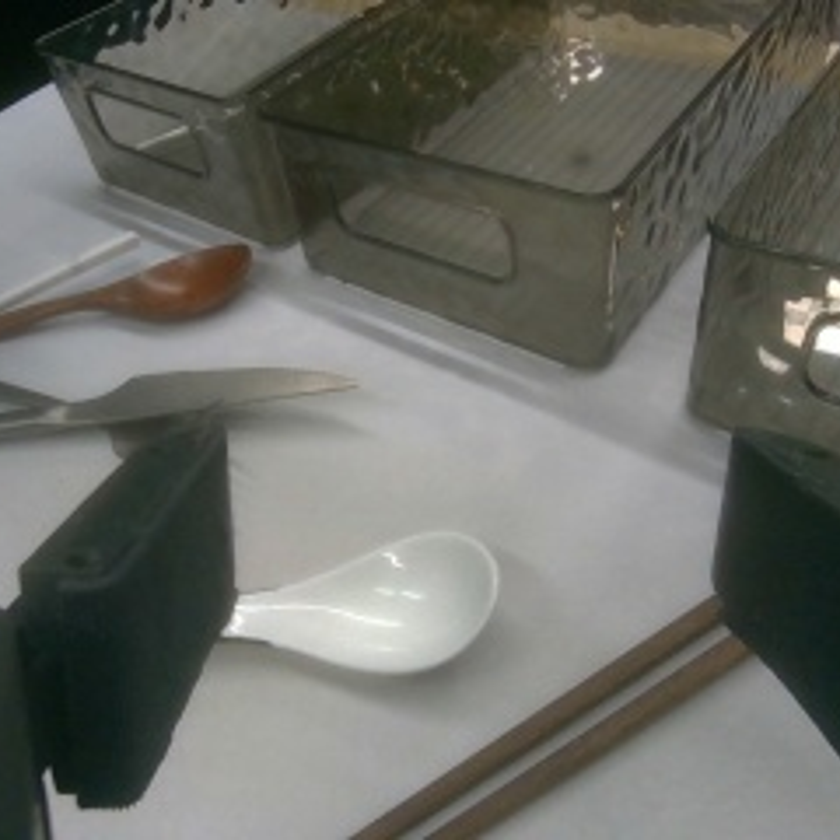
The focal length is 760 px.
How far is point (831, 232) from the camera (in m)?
0.32
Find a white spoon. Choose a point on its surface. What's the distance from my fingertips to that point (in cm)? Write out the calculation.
Where the fingertips would meet: at (465, 465), depth ≈ 11.2 cm
White spoon: at (383, 607), depth ≈ 23.4 cm
Forward = object depth - fingertip depth = 23.4 - 11.2 = 12.2 cm
Right of the fingertips ≈ -1.6 cm
Down from the fingertips ≈ 5.1 cm
Total distance = sqrt(forward^2 + right^2 + down^2) = sqrt(12.2^2 + (-1.6)^2 + 5.1^2) = 13.3 cm
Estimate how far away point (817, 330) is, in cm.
20.9
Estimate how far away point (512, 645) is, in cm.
22.0
